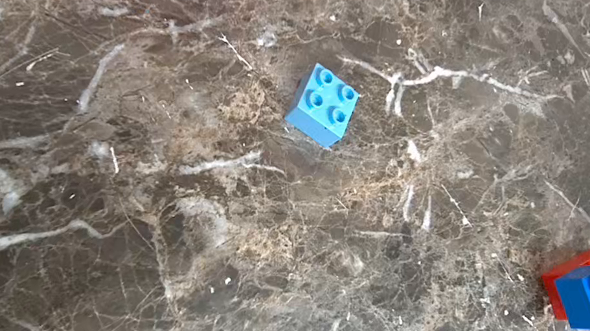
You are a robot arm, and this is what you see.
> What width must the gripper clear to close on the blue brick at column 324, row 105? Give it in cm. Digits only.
3.5
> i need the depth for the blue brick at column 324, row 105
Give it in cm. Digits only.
25.1
